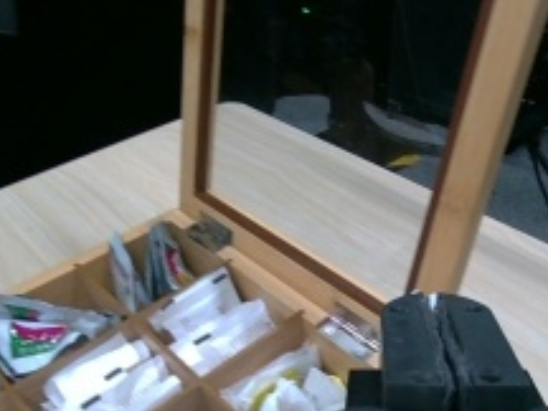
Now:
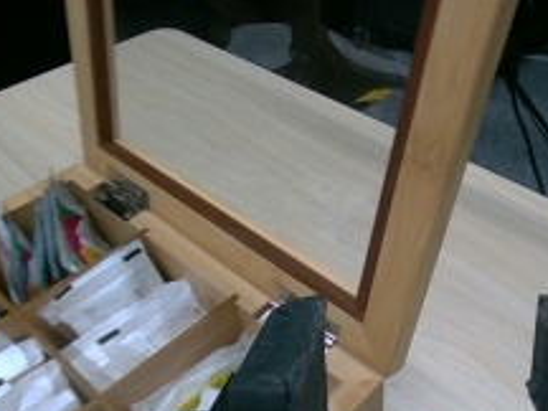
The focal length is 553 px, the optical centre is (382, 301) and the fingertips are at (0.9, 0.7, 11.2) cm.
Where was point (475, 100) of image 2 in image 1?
[493, 158]
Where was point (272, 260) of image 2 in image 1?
[333, 283]
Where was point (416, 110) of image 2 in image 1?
[449, 168]
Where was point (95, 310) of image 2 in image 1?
[188, 321]
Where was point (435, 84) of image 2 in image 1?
[464, 148]
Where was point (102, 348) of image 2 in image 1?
[197, 348]
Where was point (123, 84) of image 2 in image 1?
[217, 143]
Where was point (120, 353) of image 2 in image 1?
[210, 353]
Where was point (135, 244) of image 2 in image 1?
[222, 271]
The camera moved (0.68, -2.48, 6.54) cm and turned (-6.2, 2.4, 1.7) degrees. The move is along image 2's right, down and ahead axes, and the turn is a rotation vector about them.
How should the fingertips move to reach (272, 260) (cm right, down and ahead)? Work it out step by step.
In image 1: (333, 283)
Lens distortion: small
Corrected for the turn = (333, 283) rotated by (6.2, -2.4, -1.7) degrees = (308, 224)
Parallax in x = 308 - 272 = 36 px
Pixels from centre = 308 - 382 = -74 px
Depth = (focal length × move right - pixels from centre × move ahead) / parallax = (553 × 0.68 - (-74) × 6.54) / 36 = (376.04 - (-483.96)) / 36 = 860 / 36 = 23.9 cm
Right of the camera = (x - centre x) × depth / focal length = (272 - 382) × 23.9 / 553 = -4.8 cm
Down from the camera = (y - centre y) × depth / focal length = (260 - 301) × 23.9 / 553 = -1.8 cm
From the fingertips = (right, down, depth) - fingertips = (-4.8, -1.8, 23.9) - (0.9, 0.7, 11.2) = (-5.7, -2.5, 12.7) cm
Would the fingertips close on that exact spot? no
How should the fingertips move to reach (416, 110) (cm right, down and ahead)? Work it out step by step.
In image 1: (449, 168)
Lens distortion: small
Corrected for the turn = (449, 168) rotated by (6.2, -2.4, -1.7) degrees = (422, 102)
Parallax in y = 102 - 110 = -8 px, too small to triangulate
Estimated depth ≈ 17.6 cm
Right of the camera = (x - centre x) × depth / focal length = (416 - 382) × 17.6 / 553 = 1.1 cm
Down from the camera = (y - centre y) × depth / focal length = (110 - 301) × 17.6 / 553 = -6.1 cm
From the fingertips = (right, down, depth) - fingertips = (1.1, -6.1, 17.6) - (0.9, 0.7, 11.2) = (0.2, -6.8, 6.4) cm
Would the fingertips close on that exact spot? no
